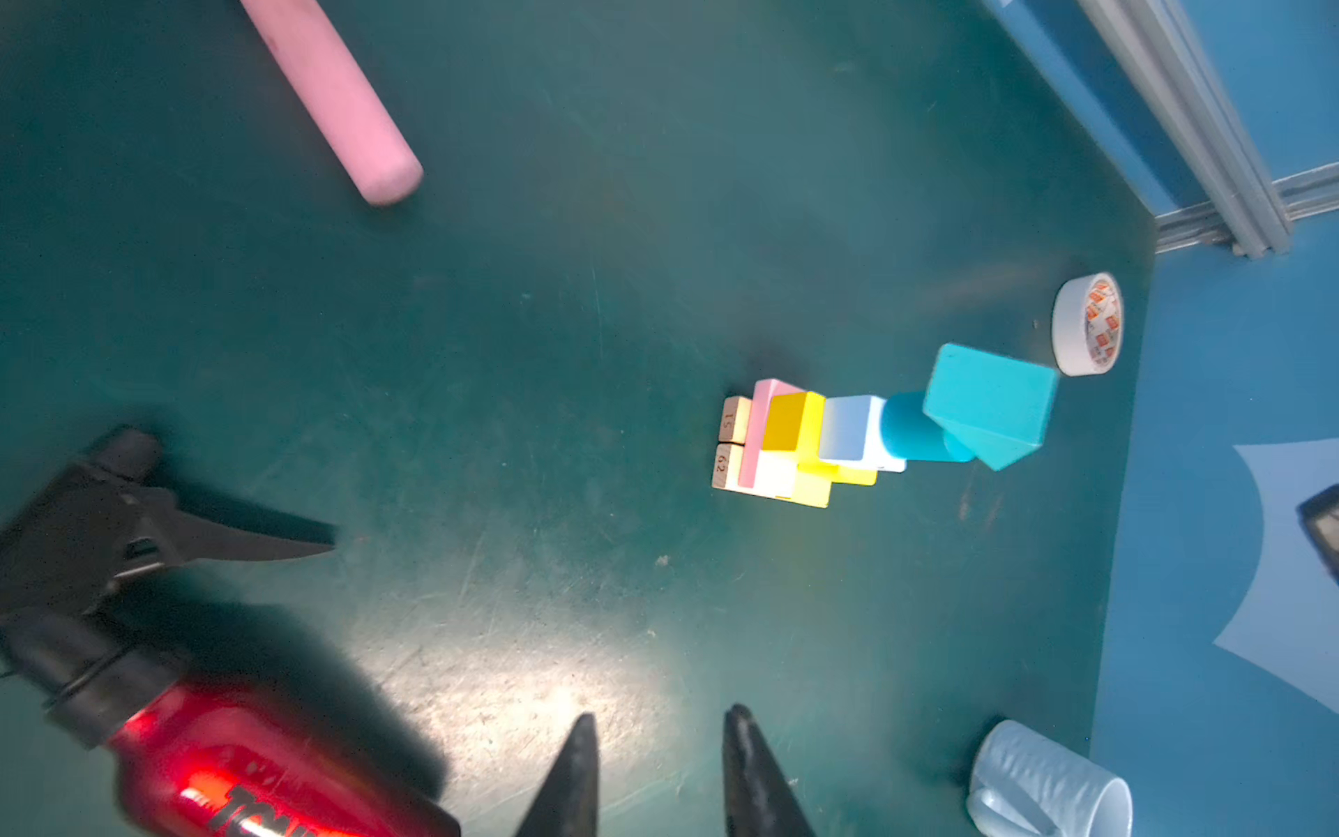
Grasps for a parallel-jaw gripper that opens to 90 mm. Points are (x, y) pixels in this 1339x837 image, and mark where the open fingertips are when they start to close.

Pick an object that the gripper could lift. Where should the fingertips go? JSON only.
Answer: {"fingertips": [[947, 495], [953, 325]]}

